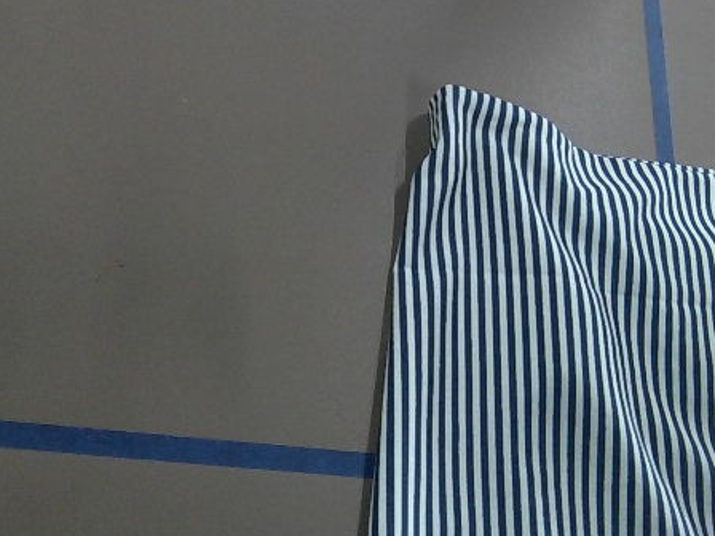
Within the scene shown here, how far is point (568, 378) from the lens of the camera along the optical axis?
31.9 centimetres

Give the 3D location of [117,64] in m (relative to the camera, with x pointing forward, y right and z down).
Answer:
(0.340, -0.111, -0.094)

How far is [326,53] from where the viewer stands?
0.362 meters

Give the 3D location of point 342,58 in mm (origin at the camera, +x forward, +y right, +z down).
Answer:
(363, -7, -104)

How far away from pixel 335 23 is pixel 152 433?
21.3 centimetres

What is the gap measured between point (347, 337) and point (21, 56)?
0.636 feet

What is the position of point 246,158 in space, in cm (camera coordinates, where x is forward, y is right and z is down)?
(33.7, -5.1, -5.0)

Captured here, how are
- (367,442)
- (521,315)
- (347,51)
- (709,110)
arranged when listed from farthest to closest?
(709,110), (347,51), (521,315), (367,442)

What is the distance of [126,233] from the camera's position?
1.039ft

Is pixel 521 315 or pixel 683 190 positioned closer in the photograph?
pixel 521 315

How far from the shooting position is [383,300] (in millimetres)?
329

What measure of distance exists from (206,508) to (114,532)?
0.114 ft

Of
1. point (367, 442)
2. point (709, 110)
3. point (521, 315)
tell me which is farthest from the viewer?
point (709, 110)

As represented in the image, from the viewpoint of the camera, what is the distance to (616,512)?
30.9cm

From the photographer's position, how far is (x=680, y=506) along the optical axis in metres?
0.315

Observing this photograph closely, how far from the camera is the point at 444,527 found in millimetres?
300

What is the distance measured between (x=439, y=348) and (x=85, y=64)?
205 millimetres

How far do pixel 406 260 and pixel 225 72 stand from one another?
12.4 cm

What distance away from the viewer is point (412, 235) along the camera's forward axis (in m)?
0.337

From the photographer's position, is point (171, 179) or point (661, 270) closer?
point (171, 179)

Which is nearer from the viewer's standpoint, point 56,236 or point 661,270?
point 56,236

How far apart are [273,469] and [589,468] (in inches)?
5.15

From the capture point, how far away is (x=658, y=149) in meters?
0.381
